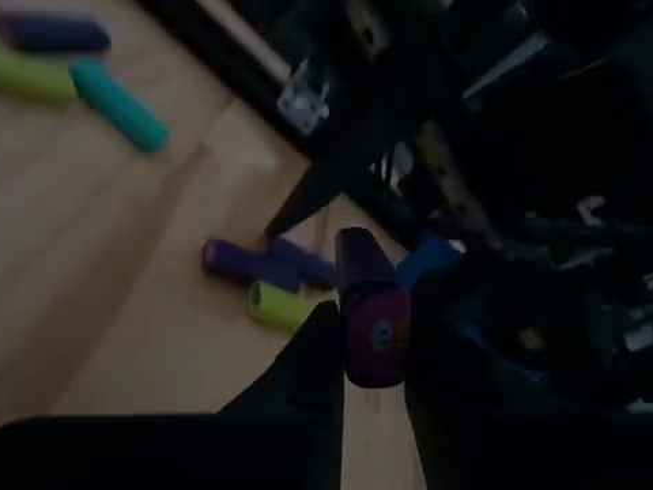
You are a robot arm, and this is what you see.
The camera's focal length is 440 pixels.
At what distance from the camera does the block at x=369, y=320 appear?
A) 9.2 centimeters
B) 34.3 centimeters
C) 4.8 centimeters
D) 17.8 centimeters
A
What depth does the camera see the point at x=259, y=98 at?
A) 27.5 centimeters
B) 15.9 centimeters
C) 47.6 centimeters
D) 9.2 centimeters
C
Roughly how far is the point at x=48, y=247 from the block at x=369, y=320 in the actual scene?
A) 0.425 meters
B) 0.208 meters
B
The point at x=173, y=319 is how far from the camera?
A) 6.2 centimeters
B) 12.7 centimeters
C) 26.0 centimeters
C
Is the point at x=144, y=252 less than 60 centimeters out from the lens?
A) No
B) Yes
B
